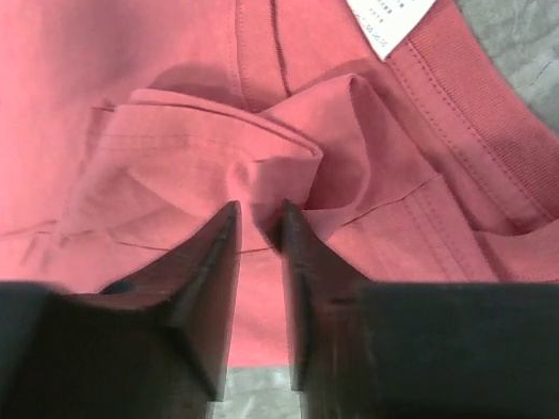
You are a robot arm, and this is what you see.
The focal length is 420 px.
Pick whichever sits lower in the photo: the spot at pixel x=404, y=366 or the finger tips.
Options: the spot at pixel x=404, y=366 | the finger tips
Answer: the spot at pixel x=404, y=366
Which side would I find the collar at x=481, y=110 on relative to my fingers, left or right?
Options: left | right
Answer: right
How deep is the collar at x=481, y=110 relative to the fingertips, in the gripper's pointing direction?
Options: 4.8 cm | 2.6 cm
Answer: 2.6 cm
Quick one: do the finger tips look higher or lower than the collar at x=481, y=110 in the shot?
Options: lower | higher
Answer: lower
